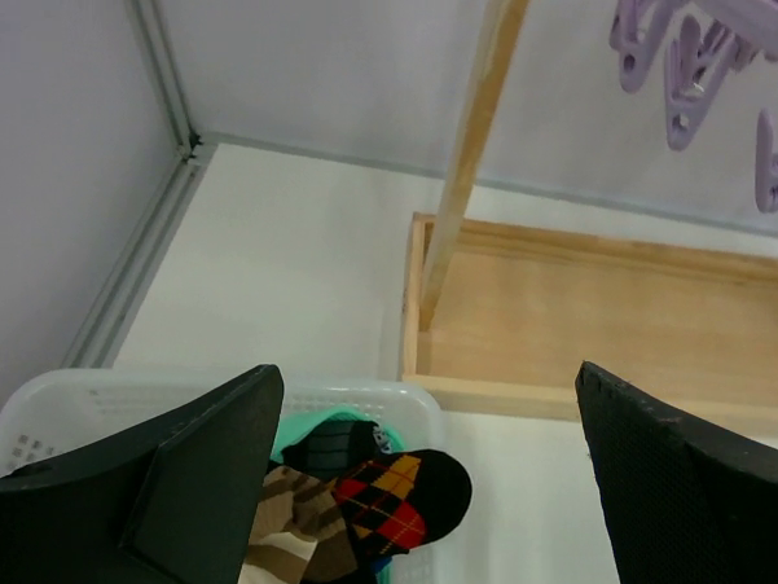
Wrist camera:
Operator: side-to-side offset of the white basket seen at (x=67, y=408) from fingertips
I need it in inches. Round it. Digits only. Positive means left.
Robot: 11
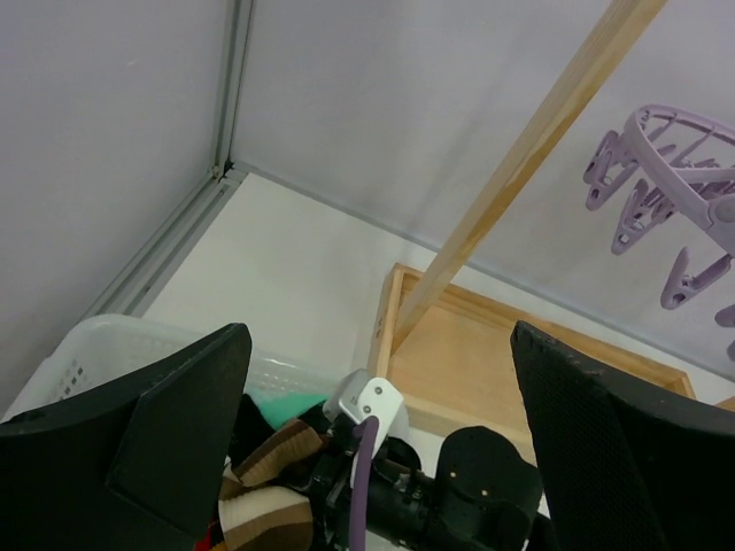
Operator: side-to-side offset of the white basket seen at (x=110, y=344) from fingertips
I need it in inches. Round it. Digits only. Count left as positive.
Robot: 10
